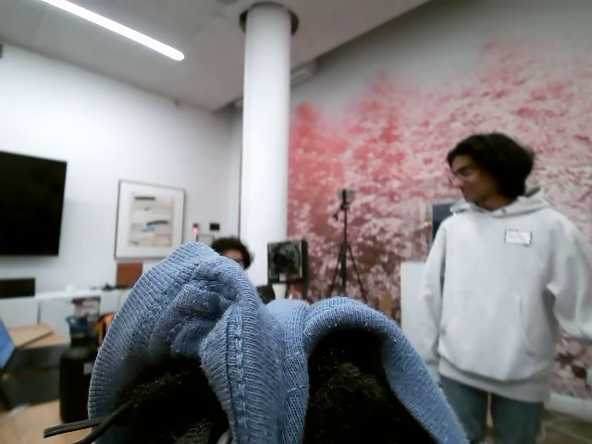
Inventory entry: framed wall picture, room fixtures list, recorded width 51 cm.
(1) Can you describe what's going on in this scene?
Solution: A blue ribbed knit fabric item fills the foreground of an indoor room with a white column and a large pink mural of blossoming trees. A person with dark hair stands on the right, looking off to the left, and another person's head is partly visible behind the fabric. A dark screen and a framed picture hang on the white wall at the left.
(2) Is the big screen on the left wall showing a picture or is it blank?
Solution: Blank and dark
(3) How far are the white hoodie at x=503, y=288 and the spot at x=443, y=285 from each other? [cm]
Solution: 18.0 centimetres
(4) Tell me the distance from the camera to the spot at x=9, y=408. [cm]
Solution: 85.4 centimetres
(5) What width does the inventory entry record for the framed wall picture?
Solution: The inventory entry records a width of 51 cm.
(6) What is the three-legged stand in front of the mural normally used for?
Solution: A tripod like that is normally used to hold a camera or similar equipment steady.
